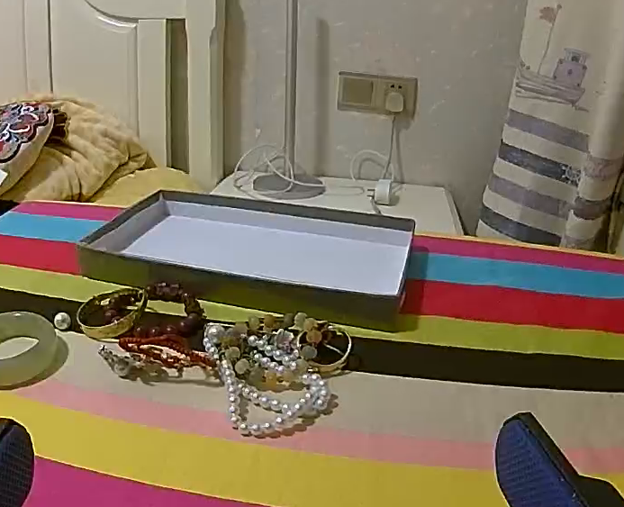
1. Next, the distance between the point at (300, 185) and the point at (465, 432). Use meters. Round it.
0.91
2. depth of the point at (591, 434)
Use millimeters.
329
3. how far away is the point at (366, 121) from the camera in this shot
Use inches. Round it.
49
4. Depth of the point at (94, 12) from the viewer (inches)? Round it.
46
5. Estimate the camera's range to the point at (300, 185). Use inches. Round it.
47
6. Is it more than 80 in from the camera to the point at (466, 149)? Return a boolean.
false
